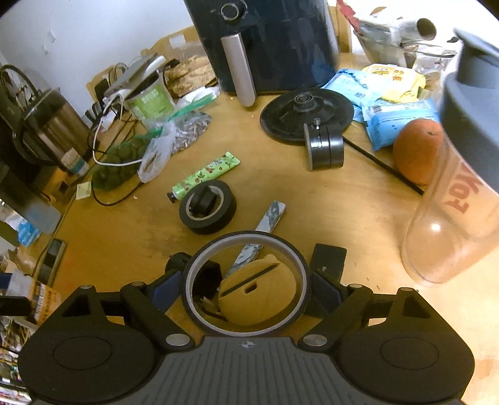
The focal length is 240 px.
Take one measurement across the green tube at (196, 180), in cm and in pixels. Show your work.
Physical size ≈ 10.8 cm
Opposite edges: (171, 197), (235, 157)
Size in pixels = √((235 − 171)² + (197 − 157)²) = 75 px
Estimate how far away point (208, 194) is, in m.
0.285
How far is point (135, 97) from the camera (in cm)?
41.1
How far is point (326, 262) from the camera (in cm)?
20.4
